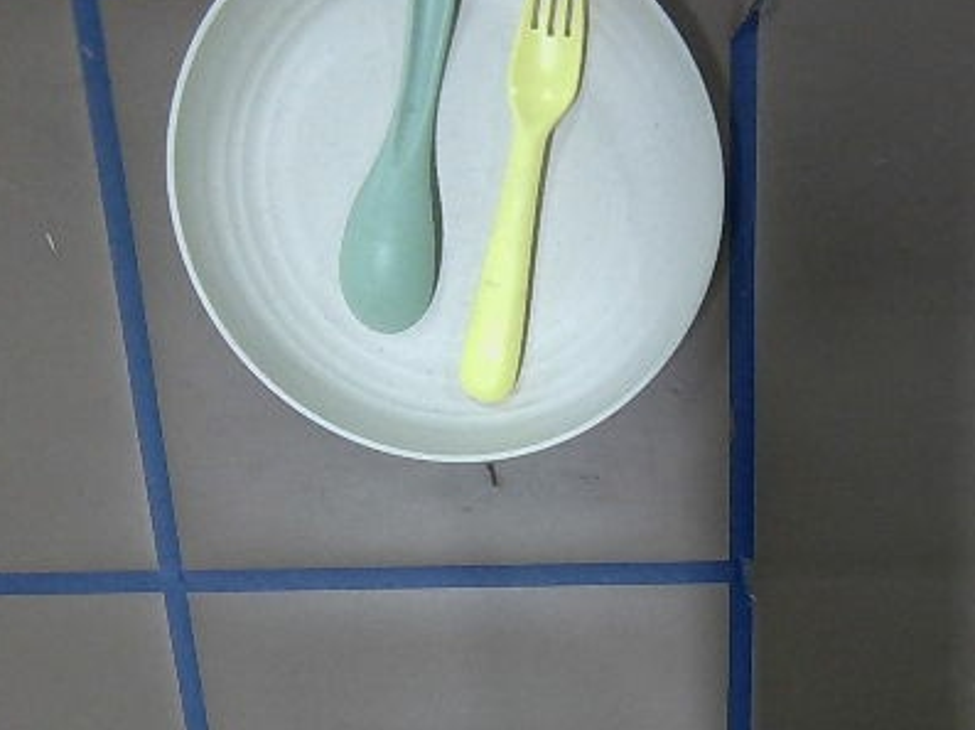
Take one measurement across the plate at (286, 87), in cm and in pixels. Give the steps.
Real size ≈ 20.9 cm
Opposite edges: (168, 175), (723, 175)
Size in pixels = 723 − 168 = 555 px
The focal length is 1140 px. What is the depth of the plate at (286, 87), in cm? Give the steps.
Distance from the camera = focal length × real size / size in pixels = 1140 × 20.9 / 555 = 42.9 cm
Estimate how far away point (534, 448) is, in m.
0.452
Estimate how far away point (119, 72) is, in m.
0.428
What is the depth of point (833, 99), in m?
0.426
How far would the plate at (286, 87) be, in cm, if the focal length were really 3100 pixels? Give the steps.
Distance from the camera = focal length × real size / size in pixels = 3100 × 20.9 / 555 = 116.7 cm
